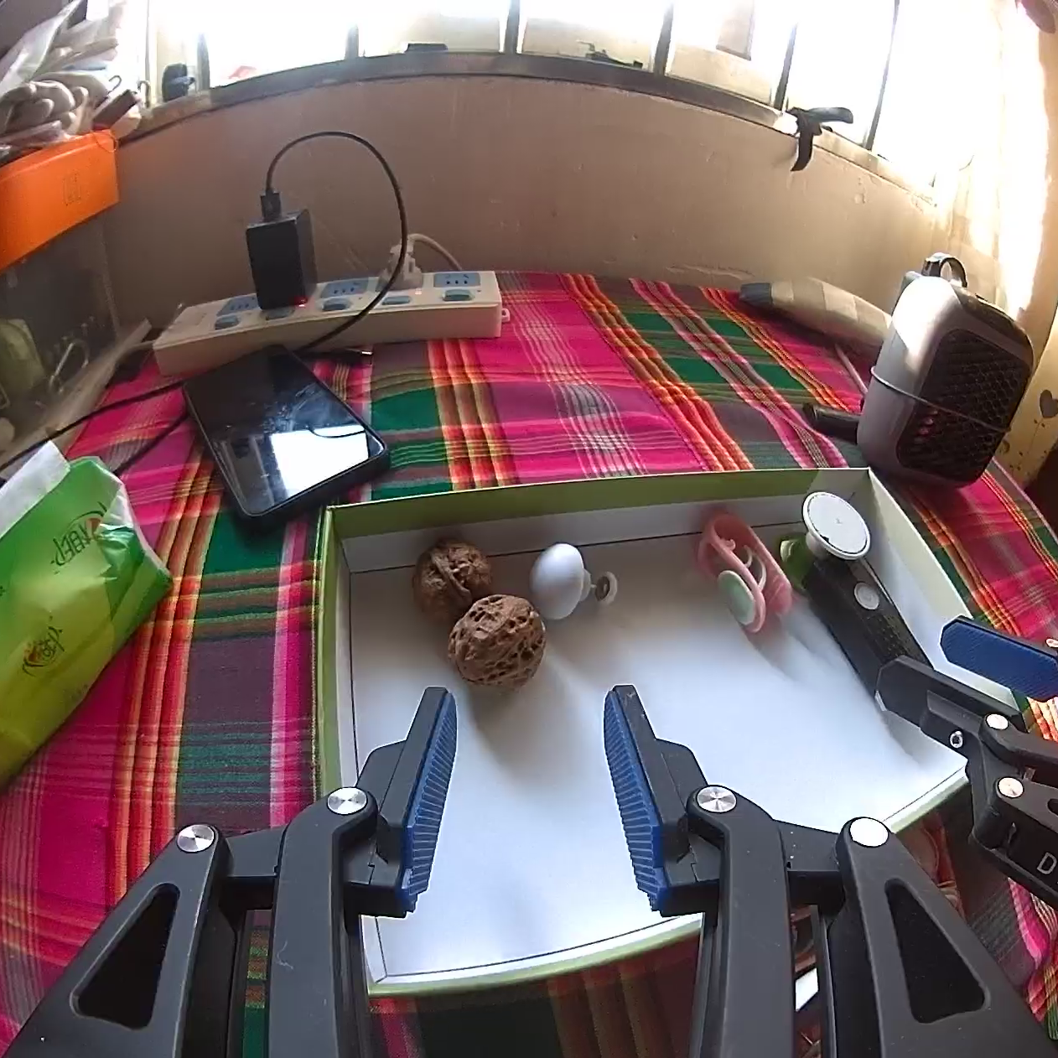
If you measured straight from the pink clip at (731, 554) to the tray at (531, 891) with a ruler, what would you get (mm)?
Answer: 136 millimeters
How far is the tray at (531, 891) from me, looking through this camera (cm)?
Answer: 12.4 centimeters
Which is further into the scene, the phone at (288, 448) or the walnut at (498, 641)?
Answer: The phone
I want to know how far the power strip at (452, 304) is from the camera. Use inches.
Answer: 11.8 inches
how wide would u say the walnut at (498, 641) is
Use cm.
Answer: 2.8 centimeters
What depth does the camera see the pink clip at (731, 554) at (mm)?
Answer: 185 millimeters
